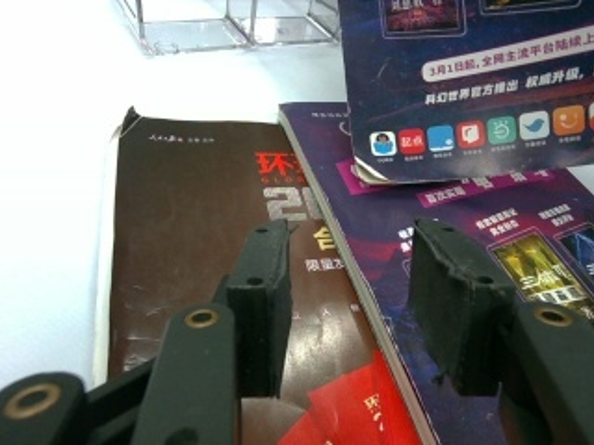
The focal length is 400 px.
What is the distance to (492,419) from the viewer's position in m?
0.137

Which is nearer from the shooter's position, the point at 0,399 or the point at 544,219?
the point at 0,399

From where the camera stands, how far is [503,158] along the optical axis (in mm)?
200

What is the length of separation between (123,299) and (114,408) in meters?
0.095

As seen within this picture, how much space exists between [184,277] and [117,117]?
4.64 inches

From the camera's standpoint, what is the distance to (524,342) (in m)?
0.063

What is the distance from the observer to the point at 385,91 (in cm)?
20.3

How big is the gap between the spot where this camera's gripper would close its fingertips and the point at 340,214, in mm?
79

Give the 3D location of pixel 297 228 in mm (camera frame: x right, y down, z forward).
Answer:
(1, 3, 191)

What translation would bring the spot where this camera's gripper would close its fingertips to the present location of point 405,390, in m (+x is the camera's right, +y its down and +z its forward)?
(0.023, 0.053, 0.029)

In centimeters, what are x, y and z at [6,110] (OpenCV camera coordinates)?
(-15.2, -5.9, 21.8)

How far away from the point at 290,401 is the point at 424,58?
168 mm

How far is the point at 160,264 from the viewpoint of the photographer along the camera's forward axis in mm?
165

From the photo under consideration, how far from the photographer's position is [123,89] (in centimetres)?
24.8

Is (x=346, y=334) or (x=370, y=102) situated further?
(x=370, y=102)

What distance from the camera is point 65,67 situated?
0.833 feet

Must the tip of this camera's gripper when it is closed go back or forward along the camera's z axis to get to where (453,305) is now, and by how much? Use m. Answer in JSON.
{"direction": "back", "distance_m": 0.036}

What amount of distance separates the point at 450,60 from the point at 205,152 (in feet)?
0.437

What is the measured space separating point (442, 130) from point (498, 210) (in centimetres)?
5.7

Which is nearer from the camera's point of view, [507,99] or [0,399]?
[0,399]

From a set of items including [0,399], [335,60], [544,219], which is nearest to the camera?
[0,399]

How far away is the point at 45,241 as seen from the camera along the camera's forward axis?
168 millimetres

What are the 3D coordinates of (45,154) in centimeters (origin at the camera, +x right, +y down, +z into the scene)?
(-12.2, -3.3, 20.1)

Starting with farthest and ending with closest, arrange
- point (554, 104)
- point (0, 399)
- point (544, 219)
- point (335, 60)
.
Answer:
point (335, 60) > point (544, 219) > point (554, 104) > point (0, 399)

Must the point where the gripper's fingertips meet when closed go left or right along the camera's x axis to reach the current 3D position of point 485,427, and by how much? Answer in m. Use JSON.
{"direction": "right", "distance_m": 0.050}

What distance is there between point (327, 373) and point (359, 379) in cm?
1.2

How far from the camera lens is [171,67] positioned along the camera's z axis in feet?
0.905
